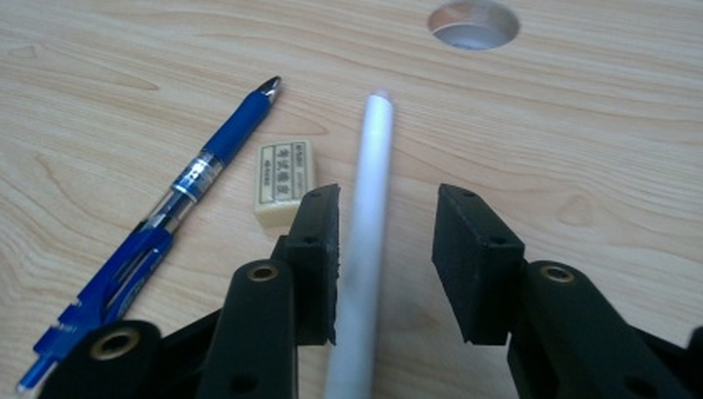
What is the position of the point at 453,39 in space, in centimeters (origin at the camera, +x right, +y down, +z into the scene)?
(6.0, -9.4, 21.1)

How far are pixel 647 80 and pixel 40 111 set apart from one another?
0.984ft

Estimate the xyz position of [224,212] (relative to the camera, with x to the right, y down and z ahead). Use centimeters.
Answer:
(-5.1, 0.5, 14.5)

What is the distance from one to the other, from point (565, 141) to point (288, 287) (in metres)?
0.140

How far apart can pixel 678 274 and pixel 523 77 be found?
4.08 inches

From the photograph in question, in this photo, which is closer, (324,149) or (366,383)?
(366,383)

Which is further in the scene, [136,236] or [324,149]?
[324,149]

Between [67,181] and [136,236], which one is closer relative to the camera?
[136,236]

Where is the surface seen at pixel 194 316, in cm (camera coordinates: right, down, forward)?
(-5.3, 3.9, 12.2)

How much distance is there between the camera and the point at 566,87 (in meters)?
0.170

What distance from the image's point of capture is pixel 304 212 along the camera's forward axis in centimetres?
8.6

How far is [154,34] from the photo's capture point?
0.218 m

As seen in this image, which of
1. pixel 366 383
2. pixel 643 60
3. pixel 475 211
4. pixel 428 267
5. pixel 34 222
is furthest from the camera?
pixel 643 60

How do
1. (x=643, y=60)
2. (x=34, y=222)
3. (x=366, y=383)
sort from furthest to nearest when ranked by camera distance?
1. (x=643, y=60)
2. (x=34, y=222)
3. (x=366, y=383)

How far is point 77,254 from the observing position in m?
0.139

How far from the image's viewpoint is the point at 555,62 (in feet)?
0.587

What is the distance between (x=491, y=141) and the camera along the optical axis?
15.5cm

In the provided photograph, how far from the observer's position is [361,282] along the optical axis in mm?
118

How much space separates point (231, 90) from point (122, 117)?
0.055 meters

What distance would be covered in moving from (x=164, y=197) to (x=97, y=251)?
33mm

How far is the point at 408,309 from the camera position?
11.9 cm

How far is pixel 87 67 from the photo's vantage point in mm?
205

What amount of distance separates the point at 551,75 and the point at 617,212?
0.077 m
